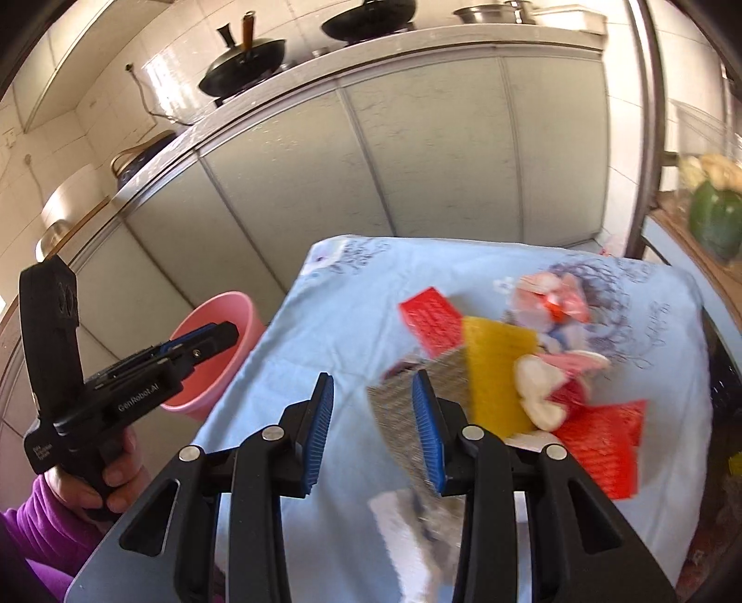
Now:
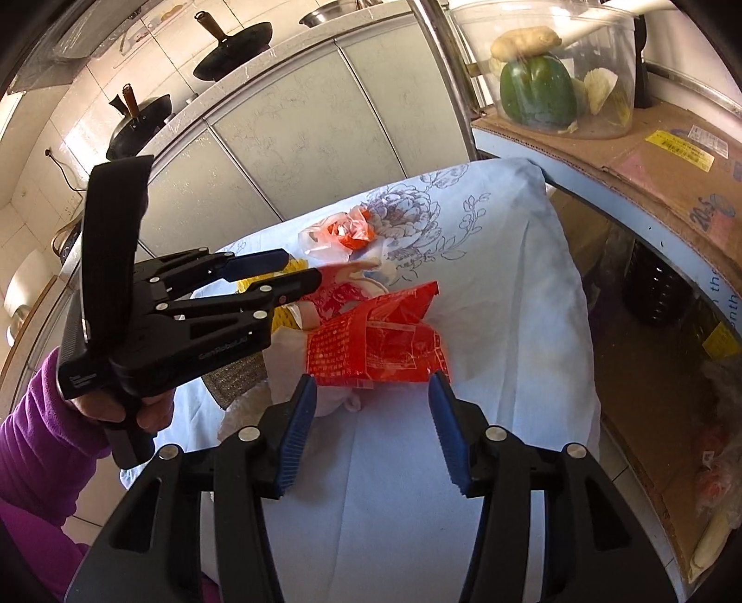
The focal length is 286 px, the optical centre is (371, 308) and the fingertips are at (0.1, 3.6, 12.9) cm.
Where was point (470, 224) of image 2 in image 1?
[654, 334]
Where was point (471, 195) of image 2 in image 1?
[655, 301]
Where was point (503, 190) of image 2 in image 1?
[680, 308]
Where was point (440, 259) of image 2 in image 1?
[632, 363]
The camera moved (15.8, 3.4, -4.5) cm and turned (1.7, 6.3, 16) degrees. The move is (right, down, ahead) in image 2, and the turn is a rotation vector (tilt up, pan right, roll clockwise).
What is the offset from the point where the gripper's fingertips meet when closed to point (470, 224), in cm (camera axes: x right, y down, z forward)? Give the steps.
Match in image 1: (654, 334)
Lens distortion: too large to triangulate
Depth ≈ 24.3 cm
Right of the camera ≈ 9.0 cm
Down from the camera ≈ -7.6 cm
Offset = (right, down, depth) - fingertips = (9.0, -7.6, 24.3) - (0.1, 3.6, 12.9) = (8.9, -11.2, 11.4) cm
Between the fingers? no
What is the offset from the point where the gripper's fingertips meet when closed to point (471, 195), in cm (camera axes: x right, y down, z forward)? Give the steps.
Match in image 1: (655, 301)
Lens distortion: too large to triangulate
Depth ≈ 25.8 cm
Right of the camera ≈ 10.0 cm
Down from the camera ≈ -11.2 cm
Offset = (right, down, depth) - fingertips = (10.0, -11.2, 25.8) - (0.1, 3.6, 12.9) = (9.9, -14.8, 12.9) cm
Between the fingers? no
